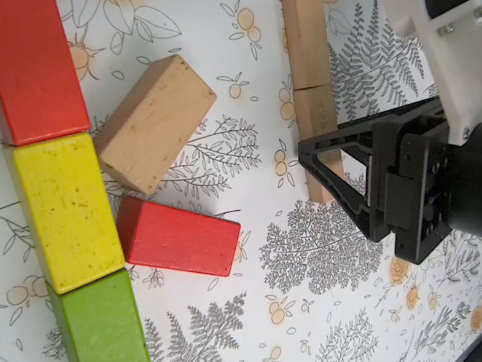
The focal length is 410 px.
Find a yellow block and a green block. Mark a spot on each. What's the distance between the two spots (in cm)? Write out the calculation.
Yellow block: pixel (67, 211), depth ≈ 17.2 cm
Green block: pixel (108, 344), depth ≈ 18.6 cm
Offset across the image ≈ 5.8 cm
Depth offset = 18.6 − 17.2 = 1.4 cm
Distance = √(offset across the image² + depth offset²) = √(5.8² + 1.4²) = 6.0 cm
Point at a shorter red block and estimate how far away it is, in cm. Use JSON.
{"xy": [178, 239], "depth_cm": 20.5}
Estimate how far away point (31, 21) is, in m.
0.16
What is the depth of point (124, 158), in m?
0.18
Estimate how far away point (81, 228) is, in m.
0.18
